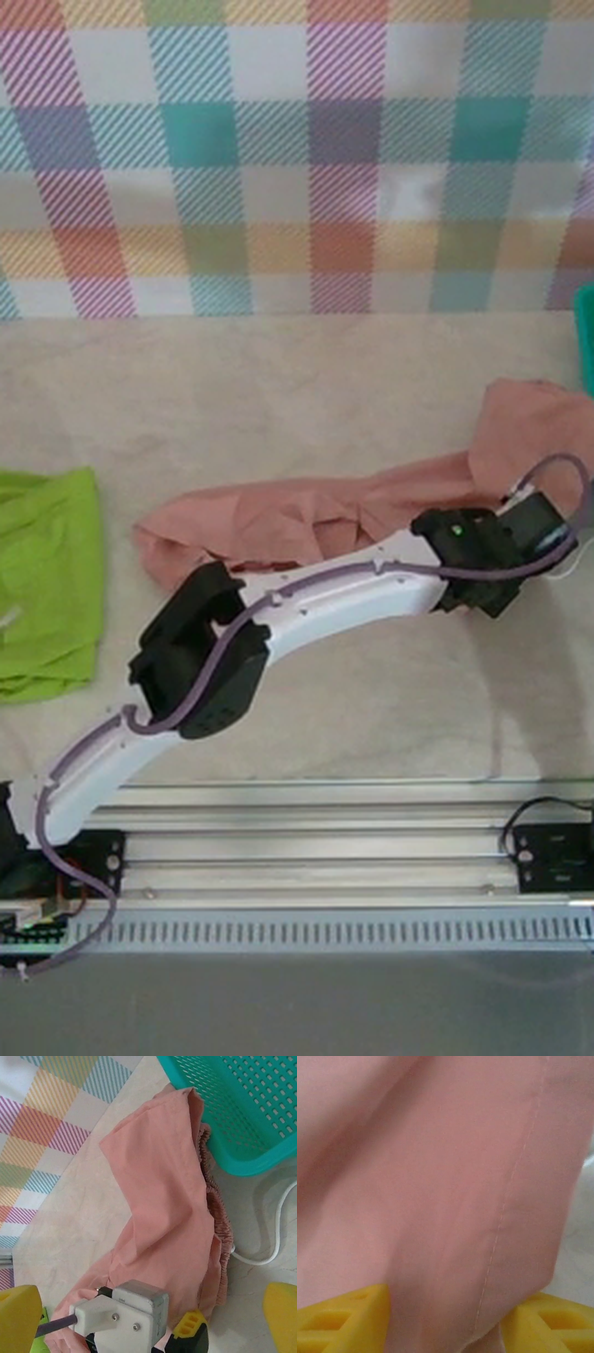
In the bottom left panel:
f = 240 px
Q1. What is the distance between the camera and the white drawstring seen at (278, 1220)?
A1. 0.277 m

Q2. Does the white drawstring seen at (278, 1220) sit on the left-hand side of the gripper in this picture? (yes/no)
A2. no

